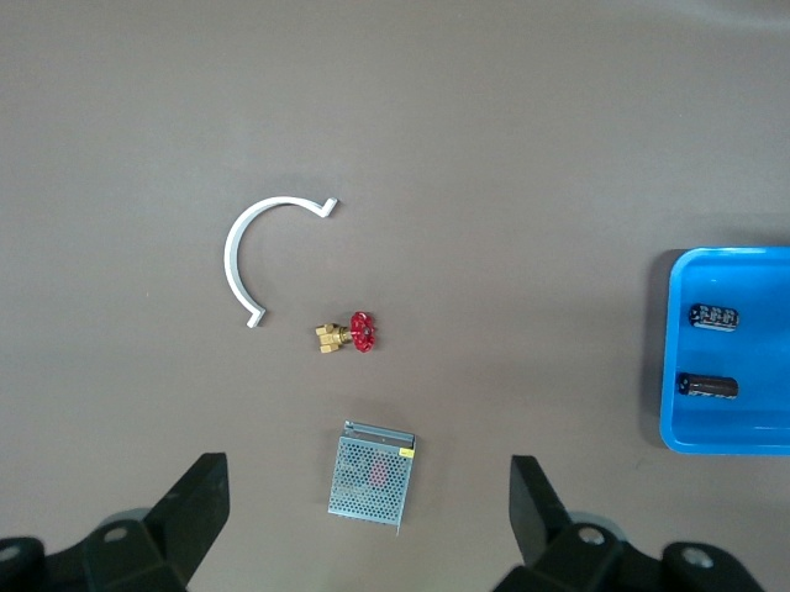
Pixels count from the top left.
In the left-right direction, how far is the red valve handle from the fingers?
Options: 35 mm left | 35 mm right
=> 35 mm left
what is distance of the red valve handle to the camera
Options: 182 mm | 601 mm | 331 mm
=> 601 mm
